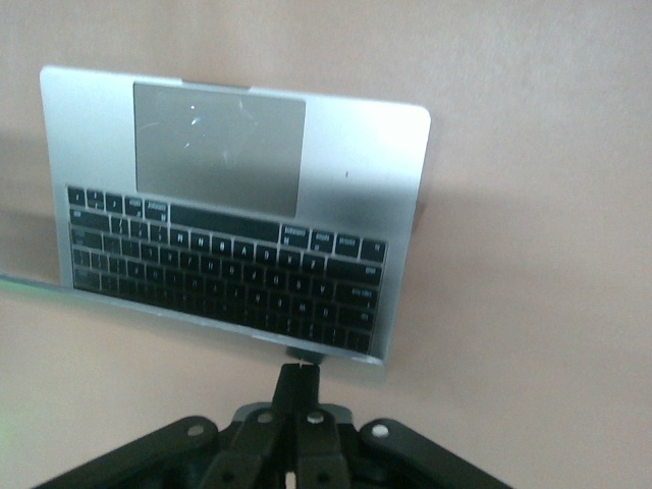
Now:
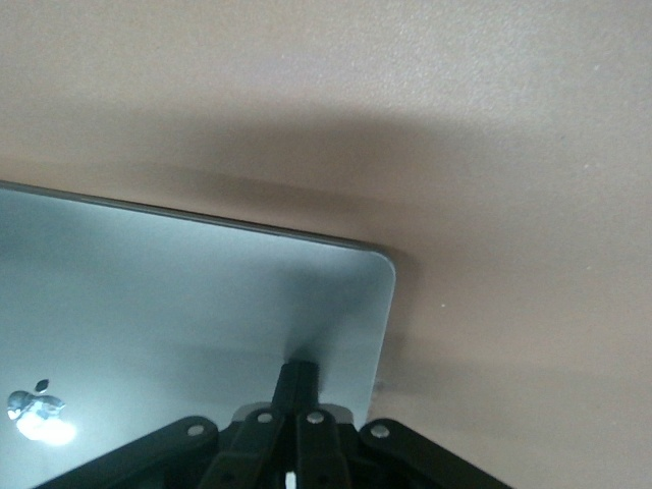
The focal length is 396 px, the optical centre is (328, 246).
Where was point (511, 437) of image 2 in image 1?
[505, 235]
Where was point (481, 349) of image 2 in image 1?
[482, 171]
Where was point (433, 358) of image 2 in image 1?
[453, 178]
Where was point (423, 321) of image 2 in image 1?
[446, 153]
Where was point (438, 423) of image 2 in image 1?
[457, 226]
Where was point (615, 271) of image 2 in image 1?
[561, 112]
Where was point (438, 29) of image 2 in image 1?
out of view
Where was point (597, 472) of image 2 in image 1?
[562, 258]
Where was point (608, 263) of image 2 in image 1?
[556, 107]
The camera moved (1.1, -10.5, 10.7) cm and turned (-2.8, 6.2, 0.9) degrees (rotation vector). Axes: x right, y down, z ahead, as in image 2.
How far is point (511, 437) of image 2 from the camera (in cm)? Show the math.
In image 1: (505, 235)
Lens distortion: small
Corrected for the turn = (505, 235) rotated by (2.8, -6.2, -0.9) degrees = (456, 214)
Disparity in y = 214 - 437 = -223 px
Pixels from centre = 214 - 246 = -32 px
Depth = (focal length · move down - pixels from centre · move ahead) / disparity = (396 · (-10.5) - (-32) · 10.7) / (-223) = (-4158 - (-342.4)) / (-223) = -3815.6 / (-223) = 17.1 cm
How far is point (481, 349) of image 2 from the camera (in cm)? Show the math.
In image 1: (482, 171)
Lens distortion: small
Corrected for the turn = (482, 171) rotated by (2.8, -6.2, -0.9) degrees = (434, 152)
Disparity in y = 152 - 349 = -197 px
Pixels from centre = 152 - 246 = -94 px
Depth = (focal length · move down - pixels from centre · move ahead) / disparity = (396 · (-10.5) - (-94) · 10.7) / (-197) = (-4158 - (-1005.8)) / (-197) = -3152.2 / (-197) = 16.0 cm
